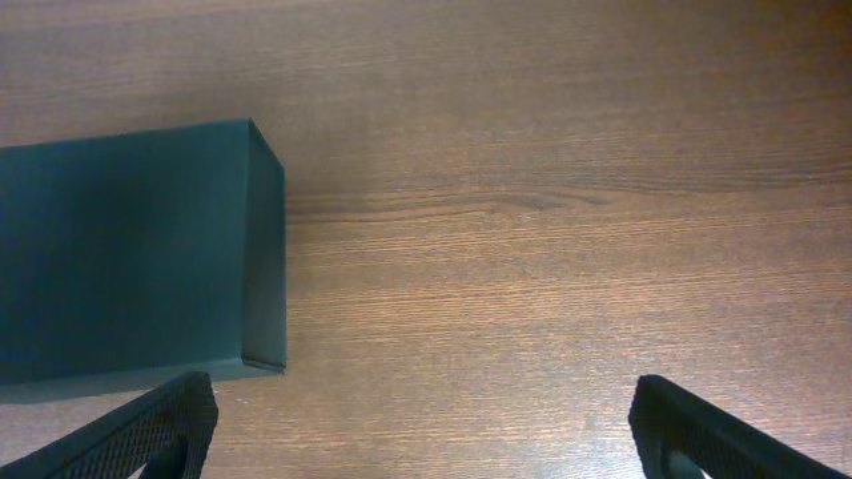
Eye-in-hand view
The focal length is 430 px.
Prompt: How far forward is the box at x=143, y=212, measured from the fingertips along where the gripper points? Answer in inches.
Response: 8.2 in

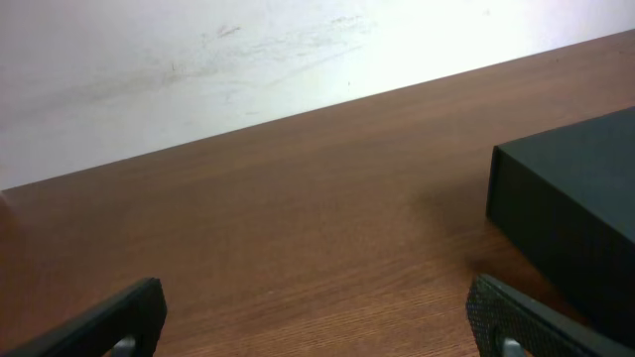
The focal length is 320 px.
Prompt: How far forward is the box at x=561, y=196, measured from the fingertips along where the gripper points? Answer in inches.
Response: 4.8 in

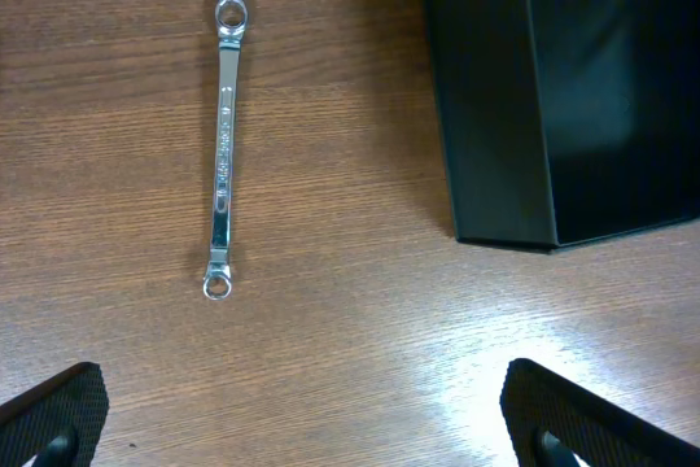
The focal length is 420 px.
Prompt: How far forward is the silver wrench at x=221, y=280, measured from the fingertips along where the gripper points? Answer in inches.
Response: 5.4 in

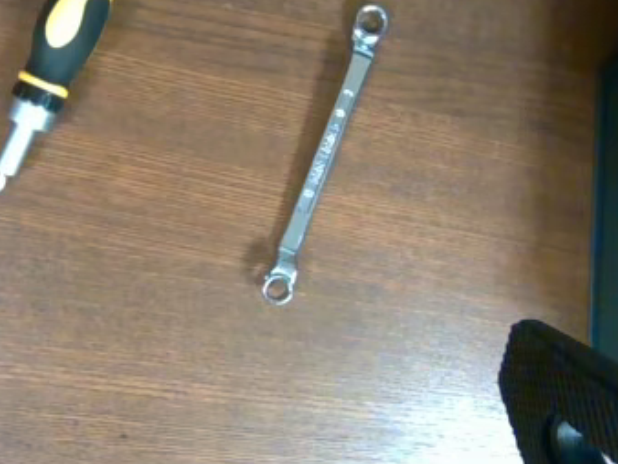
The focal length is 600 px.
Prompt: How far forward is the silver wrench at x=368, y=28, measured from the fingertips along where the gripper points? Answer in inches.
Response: 9.9 in

